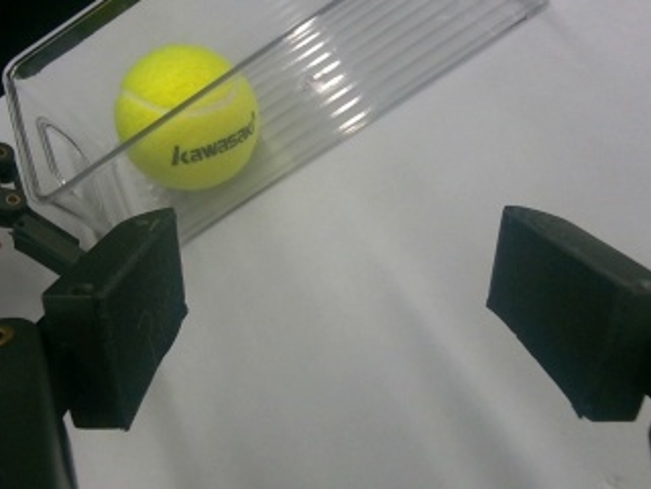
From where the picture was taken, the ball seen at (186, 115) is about 18 centimeters away.
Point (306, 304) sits 20 centimeters from the camera.
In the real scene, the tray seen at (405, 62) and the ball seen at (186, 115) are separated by 13 centimeters, point to point.
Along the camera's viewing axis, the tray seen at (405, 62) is 24 centimeters out.
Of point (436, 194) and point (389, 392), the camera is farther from point (436, 194).
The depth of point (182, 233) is 23 centimeters.
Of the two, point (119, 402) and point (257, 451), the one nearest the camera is point (119, 402).
